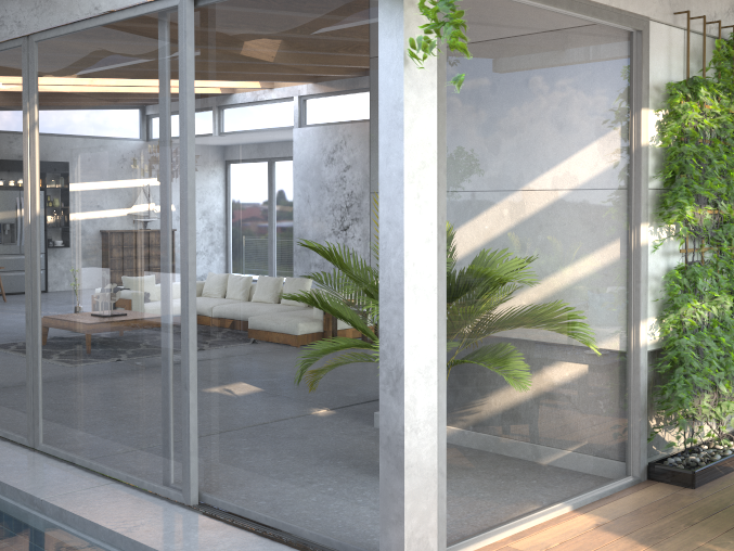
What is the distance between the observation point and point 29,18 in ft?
20.8

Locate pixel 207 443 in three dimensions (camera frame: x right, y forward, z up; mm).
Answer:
(-853, 5283, -899)

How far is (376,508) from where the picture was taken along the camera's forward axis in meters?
4.35

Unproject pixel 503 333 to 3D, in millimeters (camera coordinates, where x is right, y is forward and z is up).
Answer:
(655, 4590, -278)

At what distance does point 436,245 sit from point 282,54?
129cm

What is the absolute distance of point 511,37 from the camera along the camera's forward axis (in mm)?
4531

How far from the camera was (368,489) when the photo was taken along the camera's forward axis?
14.4 ft

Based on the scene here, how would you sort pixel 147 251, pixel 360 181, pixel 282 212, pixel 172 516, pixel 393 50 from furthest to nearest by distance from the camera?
pixel 147 251 → pixel 172 516 → pixel 282 212 → pixel 360 181 → pixel 393 50

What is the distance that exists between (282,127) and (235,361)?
1.25 m

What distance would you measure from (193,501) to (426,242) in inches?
84.3

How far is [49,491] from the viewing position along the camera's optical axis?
18.4ft

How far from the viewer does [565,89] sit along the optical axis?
4858mm

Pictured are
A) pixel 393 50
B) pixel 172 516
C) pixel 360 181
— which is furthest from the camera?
pixel 172 516

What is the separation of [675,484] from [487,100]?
252 centimetres

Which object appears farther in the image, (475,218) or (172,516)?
(172,516)

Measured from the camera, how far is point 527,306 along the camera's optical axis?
15.5 feet

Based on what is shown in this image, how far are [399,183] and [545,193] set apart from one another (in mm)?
1082

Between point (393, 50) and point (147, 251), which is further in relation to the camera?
point (147, 251)

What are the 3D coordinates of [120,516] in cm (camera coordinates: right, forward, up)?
(-127, 514, -125)

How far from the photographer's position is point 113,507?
5313 mm

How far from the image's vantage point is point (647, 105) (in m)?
5.35

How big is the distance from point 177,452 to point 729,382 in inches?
131

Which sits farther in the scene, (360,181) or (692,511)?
(692,511)
